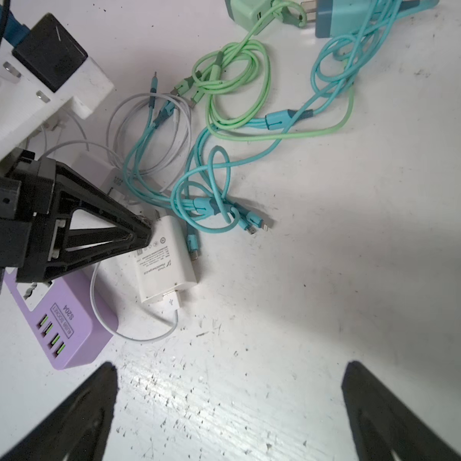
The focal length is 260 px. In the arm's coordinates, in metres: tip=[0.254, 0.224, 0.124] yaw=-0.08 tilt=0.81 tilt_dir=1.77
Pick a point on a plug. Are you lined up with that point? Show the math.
Plug: pixel (339, 16)
Where the gripper would land if it went straight down: (271, 341)
Offset right in the picture ≈ 0.078 m
Offset up in the picture ≈ 0.253 m
Picture right, in the arm's axes = (cos(yaw), sin(yaw)) = (cos(-0.08), sin(-0.08)) = (0.997, -0.080)
Picture up, in the arm's axes = (-sin(yaw), cos(yaw)) = (0.080, 0.997)
Move = offset right × picture right + offset up × picture up = 0.078 × (0.997, -0.080) + 0.253 × (0.080, 0.997) = (0.098, 0.246) m
New position = tip + move = (0.254, 0.224) + (0.098, 0.246) = (0.352, 0.470) m
Distance to move = √(0.098² + 0.246²) = 0.265 m
Lined up (within 0.02 m)? 0.265 ≥ 0.02, so no
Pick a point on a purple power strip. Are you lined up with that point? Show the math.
Purple power strip: pixel (68, 330)
Where the gripper would land if it went straight down: (271, 341)
Offset right in the picture ≈ -0.166 m
Offset up in the picture ≈ 0.008 m
Picture right, in the arm's axes = (cos(yaw), sin(yaw)) = (cos(-0.08), sin(-0.08)) = (0.997, -0.080)
Picture up, in the arm's axes = (-sin(yaw), cos(yaw)) = (0.080, 0.997)
Move = offset right × picture right + offset up × picture up = -0.166 × (0.997, -0.080) + 0.008 × (0.080, 0.997) = (-0.165, 0.021) m
New position = tip + move = (0.254, 0.224) + (-0.165, 0.021) = (0.089, 0.245) m
Distance to move = √((-0.165)² + 0.021²) = 0.166 m
Lined up (within 0.02 m)? 0.166 ≥ 0.02, so no
